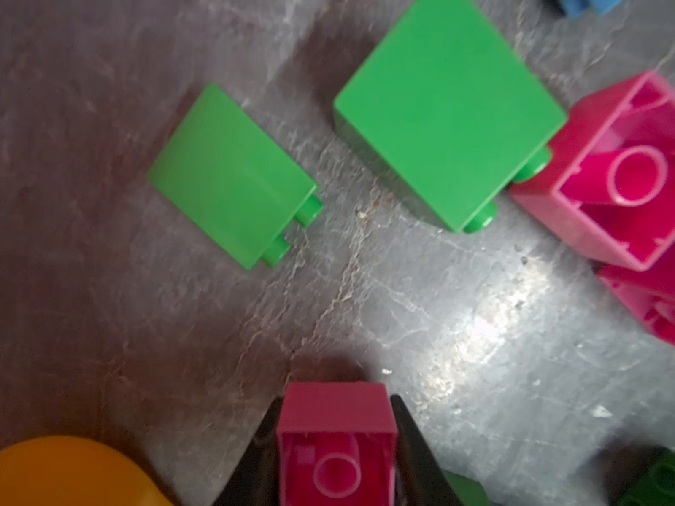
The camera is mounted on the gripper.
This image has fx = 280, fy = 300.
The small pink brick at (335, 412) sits 3.1 inches from the camera.
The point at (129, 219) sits 3.8 inches from the camera.
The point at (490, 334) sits 4.0 inches from the camera.
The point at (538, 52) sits 3.3 inches from the camera.
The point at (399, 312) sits 4.0 inches from the camera.
